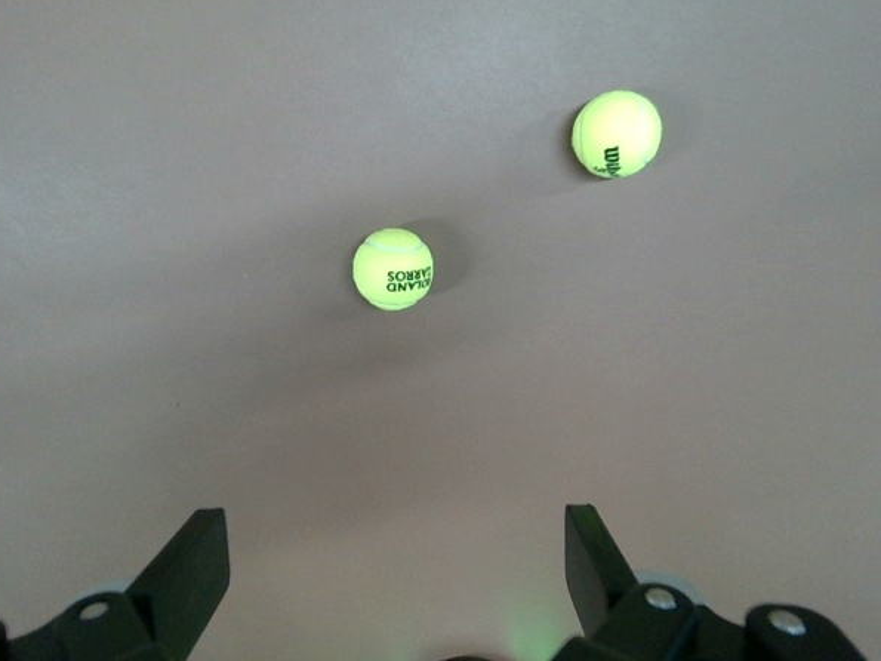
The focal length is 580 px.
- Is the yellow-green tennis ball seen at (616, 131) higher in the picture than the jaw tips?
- Yes
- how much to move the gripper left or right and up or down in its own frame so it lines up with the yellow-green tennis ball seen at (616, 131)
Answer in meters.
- Right by 0.151 m, up by 0.161 m
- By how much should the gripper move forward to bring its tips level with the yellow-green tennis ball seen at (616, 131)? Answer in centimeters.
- 28.7 cm
